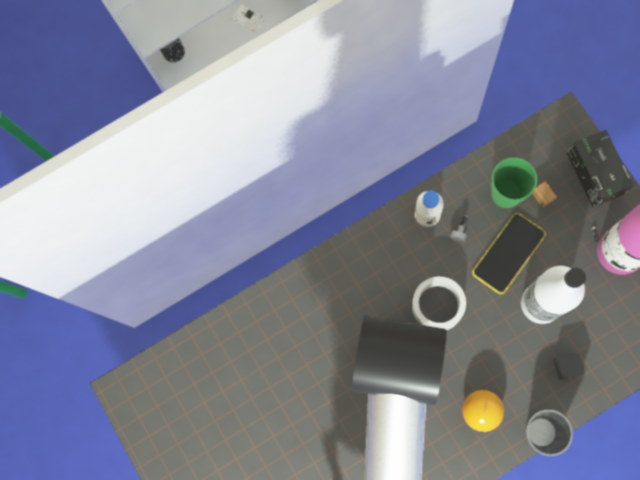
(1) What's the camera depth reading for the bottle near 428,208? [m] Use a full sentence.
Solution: The distance between the lens and the bottle near 428,208 is 1.58 m.
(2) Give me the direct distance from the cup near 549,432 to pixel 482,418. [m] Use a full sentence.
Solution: The direct distance between the cup near 549,432 and pixel 482,418 works out to 0.14 m.
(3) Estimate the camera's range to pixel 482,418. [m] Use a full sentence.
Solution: Along the camera's viewing axis, pixel 482,418 is 1.54 m out.
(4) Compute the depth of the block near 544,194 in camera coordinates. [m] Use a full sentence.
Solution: The photo places the block near 544,194 at a depth of 1.65 m.
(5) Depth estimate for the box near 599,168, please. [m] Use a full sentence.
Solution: From where the picture was taken, the box near 599,168 is about 1.61 m away.
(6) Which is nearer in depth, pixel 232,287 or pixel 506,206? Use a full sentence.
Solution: Looking at pixel 232,287 and pixel 506,206, the camera sits closer to pixel 506,206.
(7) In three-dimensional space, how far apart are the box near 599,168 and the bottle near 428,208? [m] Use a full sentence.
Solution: A straight line from the box near 599,168 to the bottle near 428,208 would be 0.33 m long.
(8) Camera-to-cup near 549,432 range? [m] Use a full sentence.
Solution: From the look of it, the cup near 549,432 is 1.58 m from the camera.
